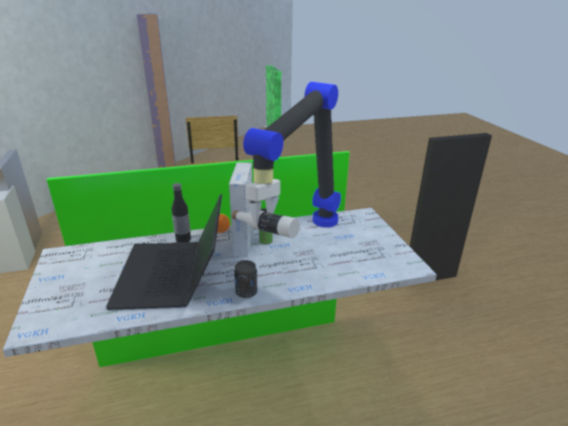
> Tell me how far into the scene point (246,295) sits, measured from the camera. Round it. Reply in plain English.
From where the picture was taken, point (246,295) is about 1.3 metres away.
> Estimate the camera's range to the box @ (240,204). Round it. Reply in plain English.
The box @ (240,204) appears at a camera distance of 1.4 metres.
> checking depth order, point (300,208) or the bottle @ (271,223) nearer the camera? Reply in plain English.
Between point (300,208) and the bottle @ (271,223), the one more in the foreground is the bottle @ (271,223).
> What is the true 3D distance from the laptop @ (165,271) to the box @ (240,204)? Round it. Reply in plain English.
The segment joining the laptop @ (165,271) and the box @ (240,204) has a length of 0.3 metres.
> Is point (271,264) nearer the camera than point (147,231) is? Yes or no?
Yes.
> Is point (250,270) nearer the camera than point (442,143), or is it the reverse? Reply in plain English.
Between point (250,270) and point (442,143), the lens is nearest to point (250,270).
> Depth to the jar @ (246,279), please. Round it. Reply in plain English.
From the lens, the jar @ (246,279) is about 1.3 metres away.
